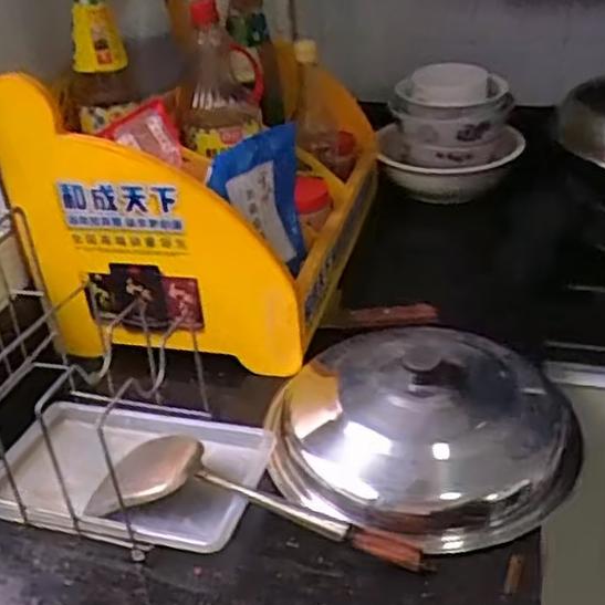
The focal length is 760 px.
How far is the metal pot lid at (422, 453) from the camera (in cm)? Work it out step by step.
Endpoints: (272, 443), (583, 443)
Real size ≈ 32.0 cm
Size in pixels = 583 - 272 = 311 px
Depth = focal length × real size / size in pixels = 760 × 32.0 / 311 = 78.2 cm
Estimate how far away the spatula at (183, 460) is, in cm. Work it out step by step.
Endpoints: (89, 498), (423, 556)
Real size ≈ 31.1 cm
Size in pixels = √((423 - 89)² + (556 - 498)²) = 339 px
Depth = focal length × real size / size in pixels = 760 × 31.1 / 339 = 69.7 cm
